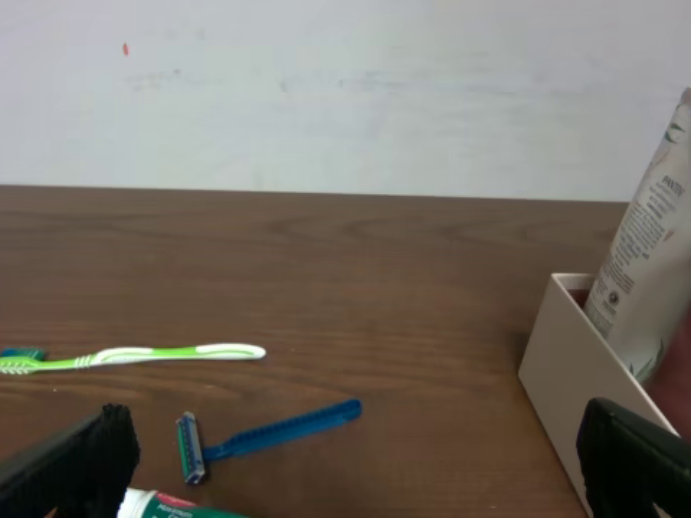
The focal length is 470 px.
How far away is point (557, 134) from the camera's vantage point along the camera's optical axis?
601 millimetres

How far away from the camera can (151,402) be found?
309 millimetres

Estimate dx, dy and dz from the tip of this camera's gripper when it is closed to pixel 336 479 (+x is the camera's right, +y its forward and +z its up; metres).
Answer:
(-0.005, 0.175, -0.094)

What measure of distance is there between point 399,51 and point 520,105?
168 mm

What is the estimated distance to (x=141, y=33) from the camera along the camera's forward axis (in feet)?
1.683

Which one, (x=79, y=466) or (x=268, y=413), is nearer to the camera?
(x=79, y=466)

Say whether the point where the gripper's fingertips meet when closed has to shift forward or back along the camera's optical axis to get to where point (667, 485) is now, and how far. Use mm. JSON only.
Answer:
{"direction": "back", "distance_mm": 33}

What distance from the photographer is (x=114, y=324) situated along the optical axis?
376 millimetres

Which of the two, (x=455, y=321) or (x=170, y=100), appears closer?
(x=455, y=321)

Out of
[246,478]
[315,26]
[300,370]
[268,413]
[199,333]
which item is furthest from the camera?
[315,26]

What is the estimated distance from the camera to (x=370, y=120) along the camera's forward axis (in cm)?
57.8

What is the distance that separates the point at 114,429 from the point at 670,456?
0.085 metres

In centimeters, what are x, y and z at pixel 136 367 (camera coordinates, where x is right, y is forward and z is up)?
(-15.1, 33.7, -7.9)

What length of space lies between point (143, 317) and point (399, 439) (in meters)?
0.229

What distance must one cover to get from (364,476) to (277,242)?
0.939 feet

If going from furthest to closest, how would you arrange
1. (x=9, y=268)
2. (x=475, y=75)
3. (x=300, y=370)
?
(x=475, y=75)
(x=9, y=268)
(x=300, y=370)

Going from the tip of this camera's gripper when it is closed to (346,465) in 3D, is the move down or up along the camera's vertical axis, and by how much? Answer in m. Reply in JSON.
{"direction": "down", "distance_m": 0.090}

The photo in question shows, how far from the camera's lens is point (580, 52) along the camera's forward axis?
1.801ft

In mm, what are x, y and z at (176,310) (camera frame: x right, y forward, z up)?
(-143, 395, -43)

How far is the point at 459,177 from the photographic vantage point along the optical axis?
24.58 inches

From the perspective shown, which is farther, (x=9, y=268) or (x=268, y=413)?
(x=9, y=268)

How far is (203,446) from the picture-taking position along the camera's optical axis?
28.4 cm

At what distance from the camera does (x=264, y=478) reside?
26.8 cm

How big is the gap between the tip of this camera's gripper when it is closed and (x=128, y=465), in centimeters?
4.0

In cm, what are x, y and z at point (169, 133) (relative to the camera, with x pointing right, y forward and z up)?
(-21.6, 57.1, 15.4)

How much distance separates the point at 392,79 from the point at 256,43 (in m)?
0.160

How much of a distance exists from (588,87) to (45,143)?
670 millimetres
